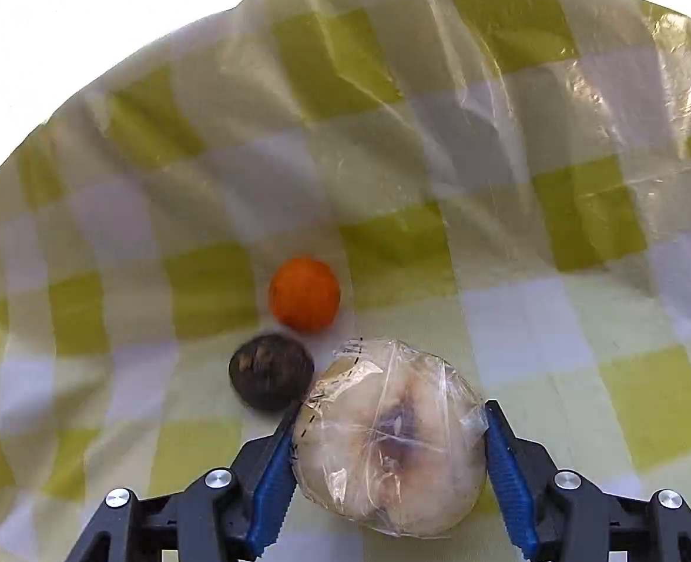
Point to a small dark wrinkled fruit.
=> (271, 371)
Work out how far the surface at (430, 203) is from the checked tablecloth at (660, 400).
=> 15.7 cm
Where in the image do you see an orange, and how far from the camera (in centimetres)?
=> (305, 294), 18.7 cm
